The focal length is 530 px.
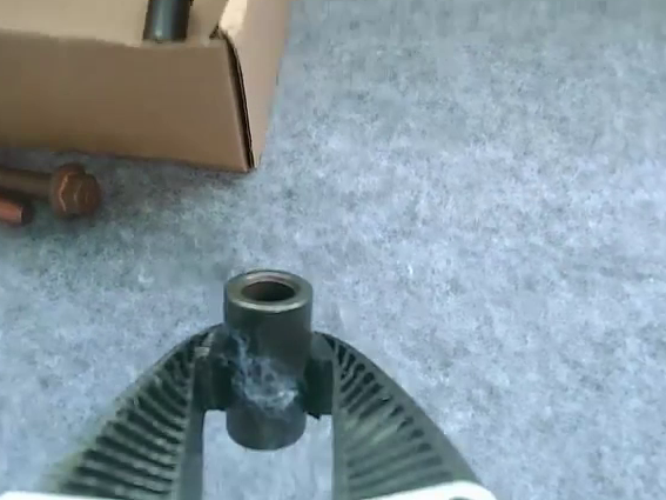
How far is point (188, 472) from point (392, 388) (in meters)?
0.04

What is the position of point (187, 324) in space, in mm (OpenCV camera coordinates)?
(-49, 25, 179)

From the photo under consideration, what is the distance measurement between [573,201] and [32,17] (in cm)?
24.5

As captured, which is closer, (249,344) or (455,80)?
(249,344)

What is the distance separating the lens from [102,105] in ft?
0.58

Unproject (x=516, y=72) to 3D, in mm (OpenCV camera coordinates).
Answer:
(76, -74, 220)

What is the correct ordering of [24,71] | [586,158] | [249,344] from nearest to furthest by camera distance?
1. [249,344]
2. [24,71]
3. [586,158]

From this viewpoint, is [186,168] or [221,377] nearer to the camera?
[221,377]

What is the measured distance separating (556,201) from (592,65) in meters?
0.07

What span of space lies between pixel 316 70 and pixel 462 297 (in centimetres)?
11.4

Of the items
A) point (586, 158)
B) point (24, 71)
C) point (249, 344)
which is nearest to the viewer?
point (249, 344)

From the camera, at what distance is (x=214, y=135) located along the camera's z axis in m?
0.19

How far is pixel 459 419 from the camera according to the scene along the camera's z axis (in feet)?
0.54

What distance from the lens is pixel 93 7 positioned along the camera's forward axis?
241 mm

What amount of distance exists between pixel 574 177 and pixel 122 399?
0.17 meters

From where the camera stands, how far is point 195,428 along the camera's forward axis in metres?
0.10

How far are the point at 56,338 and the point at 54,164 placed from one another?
7.1 cm

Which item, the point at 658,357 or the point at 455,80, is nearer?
the point at 658,357

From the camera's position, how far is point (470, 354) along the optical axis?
17.3cm

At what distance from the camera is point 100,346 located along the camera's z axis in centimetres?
17.6

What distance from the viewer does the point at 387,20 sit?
0.763ft

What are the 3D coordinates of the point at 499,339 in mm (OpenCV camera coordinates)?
(55, 29, 176)

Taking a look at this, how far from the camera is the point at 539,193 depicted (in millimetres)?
198
